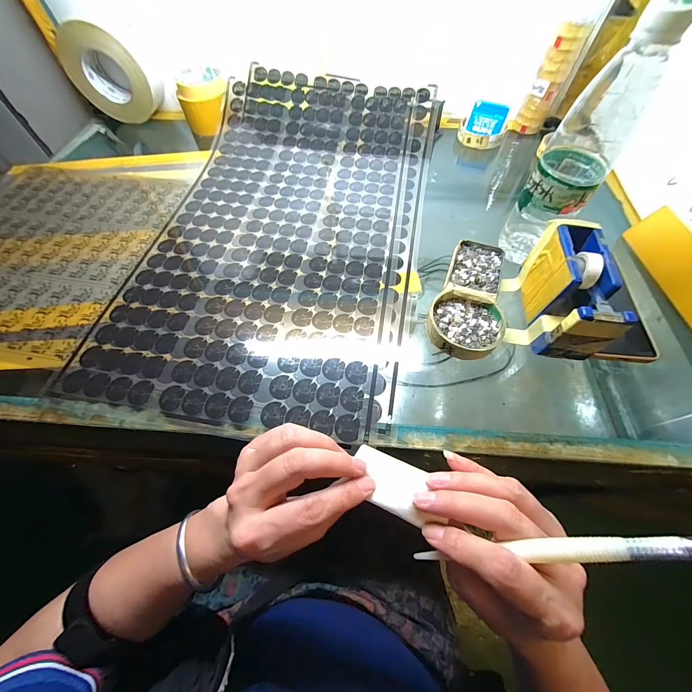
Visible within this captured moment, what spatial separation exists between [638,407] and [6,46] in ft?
4.58

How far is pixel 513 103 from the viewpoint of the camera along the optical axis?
1.825ft

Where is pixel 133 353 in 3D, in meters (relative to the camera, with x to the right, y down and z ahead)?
(-0.238, 0.009, 0.327)

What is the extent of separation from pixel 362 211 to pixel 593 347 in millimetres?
340

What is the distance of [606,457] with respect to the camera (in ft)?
0.90

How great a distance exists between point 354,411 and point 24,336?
39.6 cm

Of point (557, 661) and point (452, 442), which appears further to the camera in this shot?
point (452, 442)

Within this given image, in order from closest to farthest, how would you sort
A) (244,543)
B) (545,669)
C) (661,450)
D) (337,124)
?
(244,543) < (545,669) < (661,450) < (337,124)

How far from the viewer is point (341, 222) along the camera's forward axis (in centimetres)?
43.5

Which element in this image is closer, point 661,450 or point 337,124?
point 661,450

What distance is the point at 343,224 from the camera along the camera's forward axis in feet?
1.42

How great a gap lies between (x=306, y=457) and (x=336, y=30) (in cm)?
73.9

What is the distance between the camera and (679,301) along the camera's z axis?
348 mm

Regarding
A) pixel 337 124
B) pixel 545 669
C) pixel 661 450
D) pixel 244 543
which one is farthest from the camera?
pixel 337 124

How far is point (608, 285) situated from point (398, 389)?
28.7 cm

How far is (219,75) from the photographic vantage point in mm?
542

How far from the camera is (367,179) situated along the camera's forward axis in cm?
48.9

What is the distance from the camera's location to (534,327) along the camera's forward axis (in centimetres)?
32.4

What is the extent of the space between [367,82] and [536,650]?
2.510ft

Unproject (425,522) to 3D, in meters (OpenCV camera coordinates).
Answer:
(0.050, 0.112, 0.184)

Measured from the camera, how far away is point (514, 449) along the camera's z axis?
278mm

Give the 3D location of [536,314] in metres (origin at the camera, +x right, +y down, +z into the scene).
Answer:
(0.210, -0.035, 0.321)

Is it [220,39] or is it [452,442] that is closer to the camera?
[452,442]
